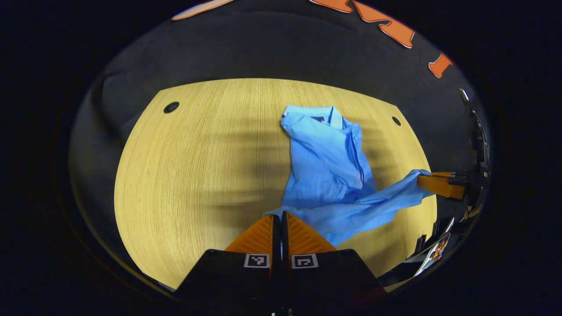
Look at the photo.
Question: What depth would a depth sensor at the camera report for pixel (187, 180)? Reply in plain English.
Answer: It's about 23.5 centimetres away.

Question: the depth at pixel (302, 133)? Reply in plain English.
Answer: 29.6 centimetres, roughly.

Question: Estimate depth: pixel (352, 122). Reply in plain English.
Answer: Its depth is about 37.7 centimetres.

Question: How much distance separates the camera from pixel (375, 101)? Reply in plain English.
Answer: 49.2 centimetres or so.

